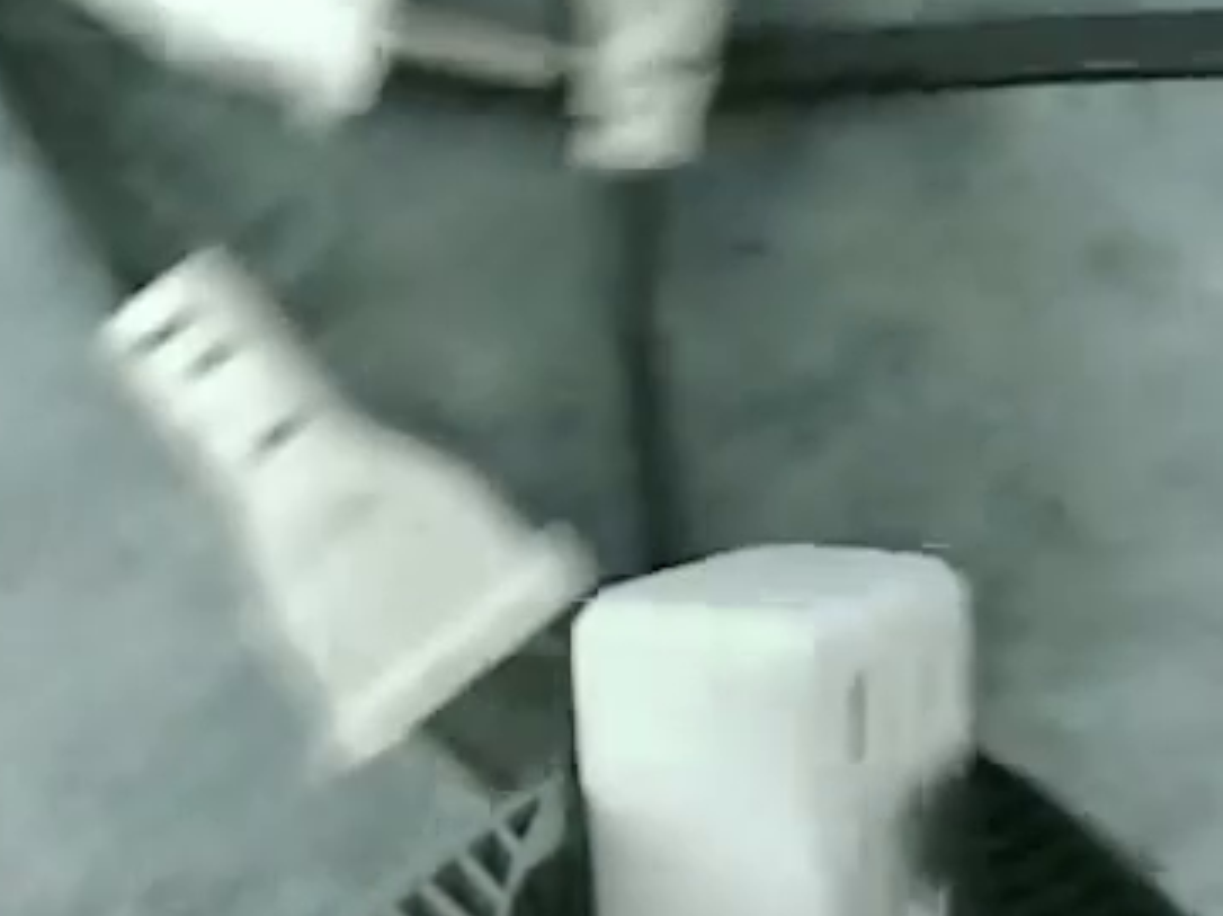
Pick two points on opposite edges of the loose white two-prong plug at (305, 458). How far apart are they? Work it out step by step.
Real size ≈ 4.2 cm
Edge pixels: (160, 274), (478, 677)
Apparent size = √((478 - 160)² + (677 - 274)²) = 513 px
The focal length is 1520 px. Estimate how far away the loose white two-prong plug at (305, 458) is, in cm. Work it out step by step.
Distance = focal length · real size / apparent size = 1520 · 4.2 / 513 = 12.4 cm
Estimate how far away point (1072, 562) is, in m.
0.132
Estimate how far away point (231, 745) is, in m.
0.130
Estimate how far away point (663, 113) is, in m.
0.123
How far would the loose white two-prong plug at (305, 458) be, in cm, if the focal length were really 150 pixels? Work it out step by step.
Distance = focal length · real size / apparent size = 150 · 4.2 / 513 = 1.2 cm
